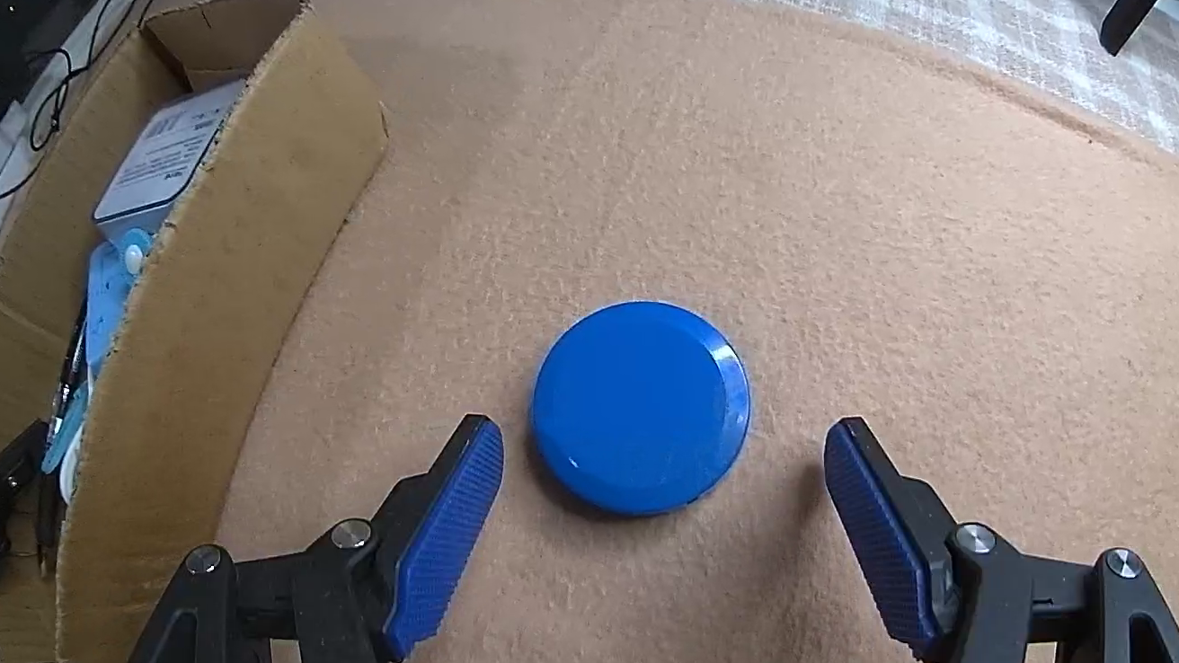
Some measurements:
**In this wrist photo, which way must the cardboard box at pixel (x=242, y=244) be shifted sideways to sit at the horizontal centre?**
right

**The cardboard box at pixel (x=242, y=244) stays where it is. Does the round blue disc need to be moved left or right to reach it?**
left

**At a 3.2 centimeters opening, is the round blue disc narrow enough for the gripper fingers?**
no

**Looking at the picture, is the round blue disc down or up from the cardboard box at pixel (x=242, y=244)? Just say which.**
down

